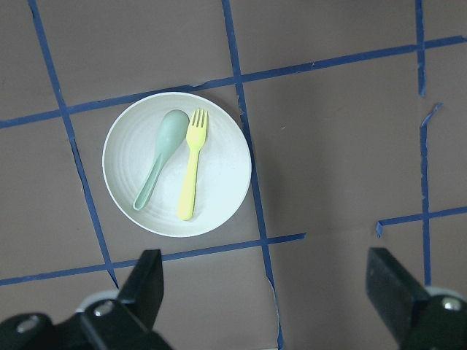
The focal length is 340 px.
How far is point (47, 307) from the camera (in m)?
0.54
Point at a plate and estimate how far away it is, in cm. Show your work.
Position in the image: (224, 165)
Edges: (102, 164), (250, 164)
Size in the image = 250 - 102 = 148 px
True size ≈ 19.8 cm
Depth = focal length * true size / size in the image = 340 * 19.8 / 148 = 45.5 cm
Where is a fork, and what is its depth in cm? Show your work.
Position in the image: (198, 124)
Edges: (182, 218), (200, 108)
Size in the image = sqrt((200 - 182)^2 + (218 - 108)^2) = 111 px
True size ≈ 15.6 cm
Depth = focal length * true size / size in the image = 340 * 15.6 / 111 = 47.8 cm
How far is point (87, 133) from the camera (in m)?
0.47
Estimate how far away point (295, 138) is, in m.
0.47
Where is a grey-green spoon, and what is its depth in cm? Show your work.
Position in the image: (171, 136)
Edges: (143, 207), (180, 111)
Size in the image = sqrt((180 - 143)^2 + (207 - 111)^2) = 103 px
True size ≈ 14.5 cm
Depth = focal length * true size / size in the image = 340 * 14.5 / 103 = 47.9 cm
